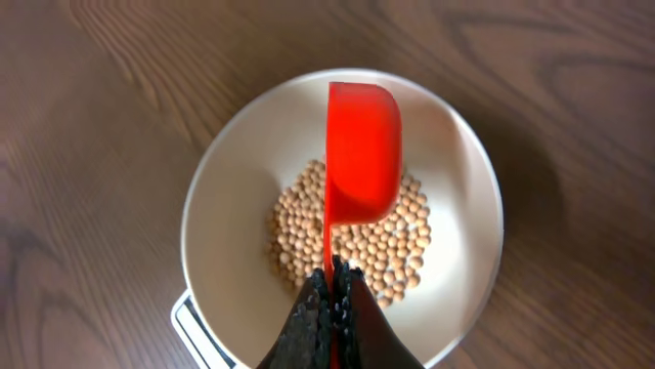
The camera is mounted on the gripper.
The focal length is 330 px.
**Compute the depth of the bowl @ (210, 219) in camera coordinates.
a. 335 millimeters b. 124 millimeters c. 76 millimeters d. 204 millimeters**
d. 204 millimeters

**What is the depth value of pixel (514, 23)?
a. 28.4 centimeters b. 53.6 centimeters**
a. 28.4 centimeters

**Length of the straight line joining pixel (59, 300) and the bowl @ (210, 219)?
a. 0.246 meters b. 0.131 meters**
a. 0.246 meters

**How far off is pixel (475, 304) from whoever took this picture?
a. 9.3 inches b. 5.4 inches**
b. 5.4 inches

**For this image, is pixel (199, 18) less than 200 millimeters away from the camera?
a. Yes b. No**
b. No

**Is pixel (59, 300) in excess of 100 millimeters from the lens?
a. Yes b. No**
a. Yes

